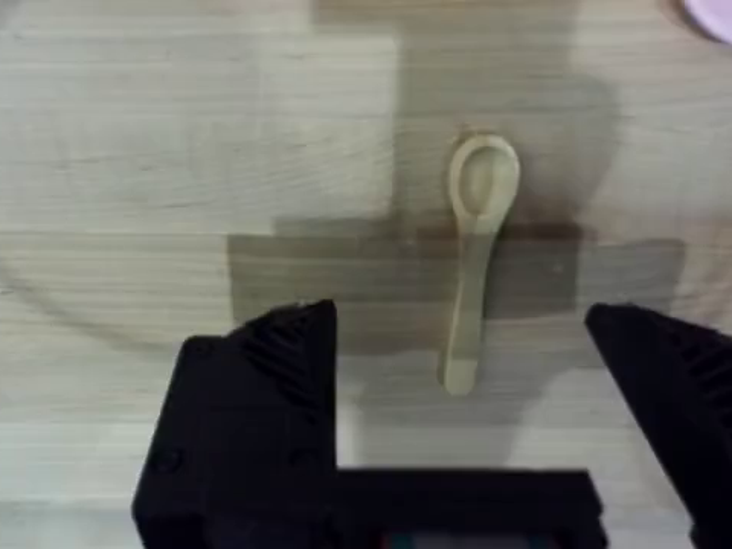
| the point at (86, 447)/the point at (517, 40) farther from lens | The point at (86, 447). |
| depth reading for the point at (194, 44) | 18.6 cm. |
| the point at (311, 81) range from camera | 19.3 cm. |
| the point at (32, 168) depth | 19.8 cm. |
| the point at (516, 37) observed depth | 19.2 cm. |
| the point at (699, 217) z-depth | 22.3 cm. |
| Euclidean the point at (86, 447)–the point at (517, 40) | 24.7 cm. |
